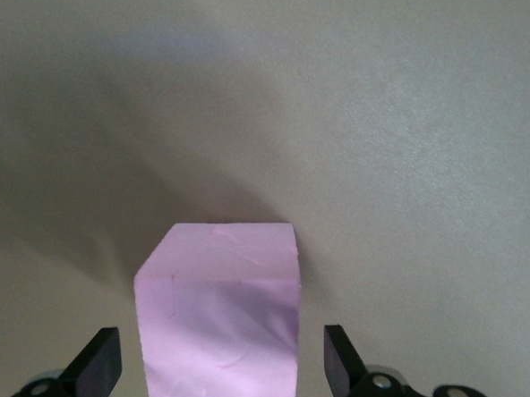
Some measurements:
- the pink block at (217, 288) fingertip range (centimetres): 5.1
